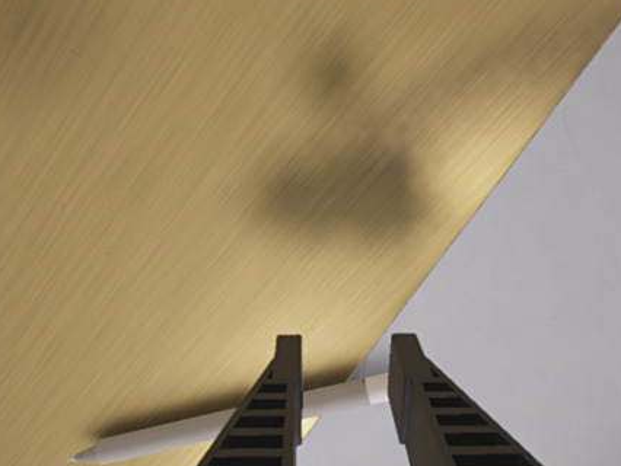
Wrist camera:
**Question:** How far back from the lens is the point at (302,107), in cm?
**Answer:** 15.7 cm

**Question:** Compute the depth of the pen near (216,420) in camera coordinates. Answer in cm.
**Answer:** 18.6 cm

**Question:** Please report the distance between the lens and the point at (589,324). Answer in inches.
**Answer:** 6.8 in

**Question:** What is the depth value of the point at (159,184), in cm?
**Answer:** 16.7 cm

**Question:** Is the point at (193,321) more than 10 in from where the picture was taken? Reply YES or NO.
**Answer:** NO

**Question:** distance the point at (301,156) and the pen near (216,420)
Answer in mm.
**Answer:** 110 mm

